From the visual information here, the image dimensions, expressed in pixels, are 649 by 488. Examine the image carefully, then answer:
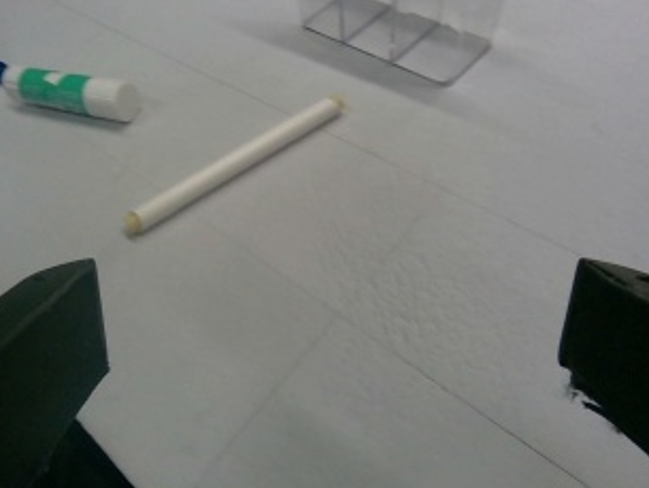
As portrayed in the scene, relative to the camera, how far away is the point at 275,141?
270 millimetres

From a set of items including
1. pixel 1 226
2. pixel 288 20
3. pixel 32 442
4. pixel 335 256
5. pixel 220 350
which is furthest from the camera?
pixel 288 20

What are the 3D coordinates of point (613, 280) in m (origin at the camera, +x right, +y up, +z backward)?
(0.050, -0.006, -0.084)

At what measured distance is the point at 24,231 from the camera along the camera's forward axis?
0.25m

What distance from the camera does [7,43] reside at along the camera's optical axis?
1.194ft

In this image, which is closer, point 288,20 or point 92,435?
point 92,435

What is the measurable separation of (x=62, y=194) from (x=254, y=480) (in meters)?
0.20

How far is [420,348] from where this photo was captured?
0.20m

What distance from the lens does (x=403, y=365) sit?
7.92 inches

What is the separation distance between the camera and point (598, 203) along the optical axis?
24.3cm

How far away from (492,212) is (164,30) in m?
0.28

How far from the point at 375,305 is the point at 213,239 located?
0.09 meters

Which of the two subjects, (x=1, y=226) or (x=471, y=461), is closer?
(x=471, y=461)

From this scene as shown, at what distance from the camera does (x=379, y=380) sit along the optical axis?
0.650ft

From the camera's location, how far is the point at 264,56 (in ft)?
1.08

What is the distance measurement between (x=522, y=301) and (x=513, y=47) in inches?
7.47

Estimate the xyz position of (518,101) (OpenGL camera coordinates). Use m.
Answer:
(0.116, 0.086, -0.288)

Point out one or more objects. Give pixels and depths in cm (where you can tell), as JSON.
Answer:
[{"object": "green-and-white glue stick", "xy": [73, 90], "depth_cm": 28.5}, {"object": "clear divided holder", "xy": [403, 24]}, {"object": "cream-coloured stick", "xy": [233, 160], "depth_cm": 26.0}]
